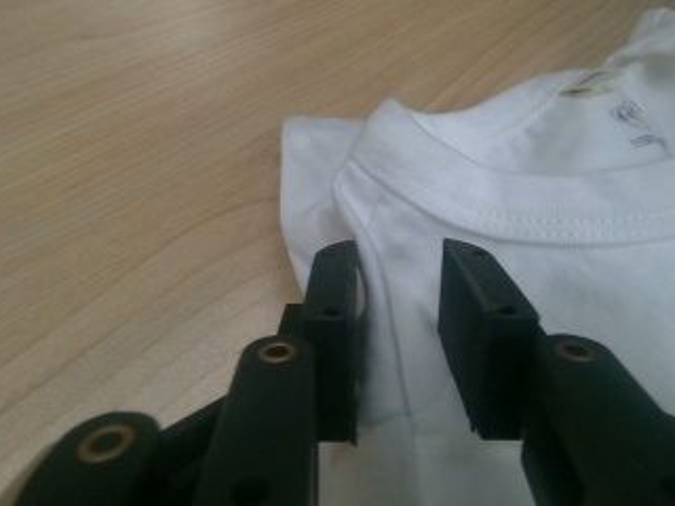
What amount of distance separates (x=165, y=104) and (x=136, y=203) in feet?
0.145

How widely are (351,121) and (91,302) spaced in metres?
0.110

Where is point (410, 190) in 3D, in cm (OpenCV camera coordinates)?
(2.5, -2.1, 15.3)

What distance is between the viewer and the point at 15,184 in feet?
0.493

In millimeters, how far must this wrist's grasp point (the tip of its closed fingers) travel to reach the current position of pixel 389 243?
30

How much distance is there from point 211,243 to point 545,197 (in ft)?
0.380

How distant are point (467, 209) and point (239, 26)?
0.416 ft

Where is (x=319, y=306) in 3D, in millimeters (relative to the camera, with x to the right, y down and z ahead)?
(-3, 9, 80)

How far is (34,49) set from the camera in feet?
0.578

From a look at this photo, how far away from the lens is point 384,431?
102mm

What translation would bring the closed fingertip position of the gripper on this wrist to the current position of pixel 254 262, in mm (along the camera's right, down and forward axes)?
(-40, -4, 36)

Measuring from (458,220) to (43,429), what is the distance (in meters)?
0.133

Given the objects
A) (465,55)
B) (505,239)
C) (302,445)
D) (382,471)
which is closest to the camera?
(302,445)

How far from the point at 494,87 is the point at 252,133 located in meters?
0.110

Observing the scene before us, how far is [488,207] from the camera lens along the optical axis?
15.5cm

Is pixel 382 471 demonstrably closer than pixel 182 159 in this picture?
Yes

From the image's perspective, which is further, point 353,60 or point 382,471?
point 353,60

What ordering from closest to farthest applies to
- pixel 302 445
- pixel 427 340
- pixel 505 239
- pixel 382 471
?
pixel 302 445, pixel 382 471, pixel 427 340, pixel 505 239

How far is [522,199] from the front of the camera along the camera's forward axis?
0.159m

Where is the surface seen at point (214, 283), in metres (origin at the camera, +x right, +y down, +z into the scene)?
(-0.038, 0.010, 0.144)

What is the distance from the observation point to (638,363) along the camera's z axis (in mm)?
132

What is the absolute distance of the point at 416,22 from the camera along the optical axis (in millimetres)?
214

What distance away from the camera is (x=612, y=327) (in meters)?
0.137

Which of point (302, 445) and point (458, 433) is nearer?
point (302, 445)

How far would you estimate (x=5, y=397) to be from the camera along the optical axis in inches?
4.83

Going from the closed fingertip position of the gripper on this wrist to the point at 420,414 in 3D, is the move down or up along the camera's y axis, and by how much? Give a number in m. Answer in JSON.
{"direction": "down", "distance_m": 0.031}

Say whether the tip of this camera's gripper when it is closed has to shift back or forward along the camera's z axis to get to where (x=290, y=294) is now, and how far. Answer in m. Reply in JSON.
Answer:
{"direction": "forward", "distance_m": 0.032}
